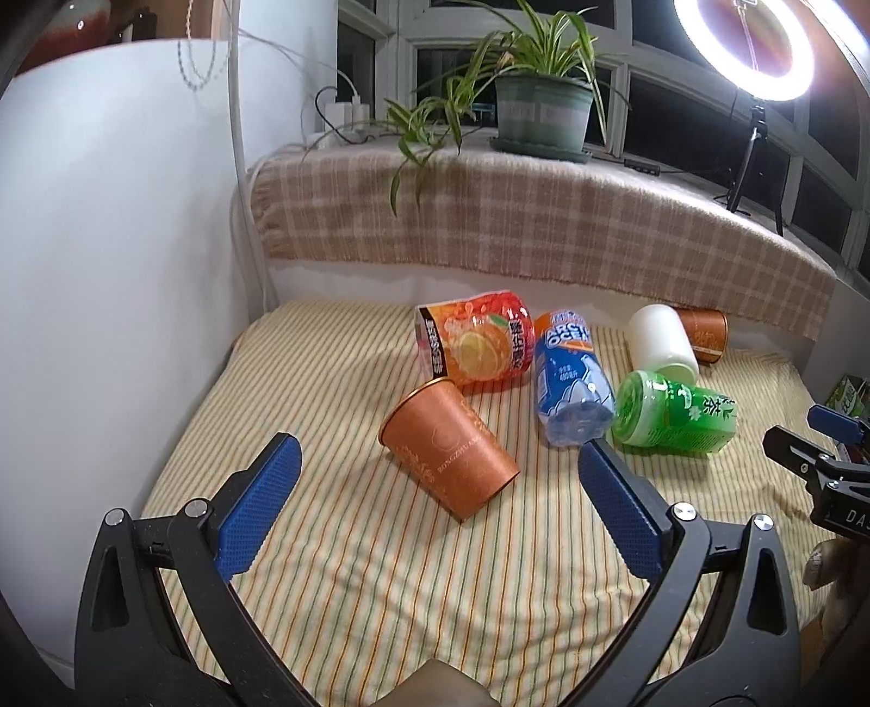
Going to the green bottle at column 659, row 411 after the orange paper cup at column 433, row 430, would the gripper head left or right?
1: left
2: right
2
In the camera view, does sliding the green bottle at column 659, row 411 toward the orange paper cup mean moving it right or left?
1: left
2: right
1
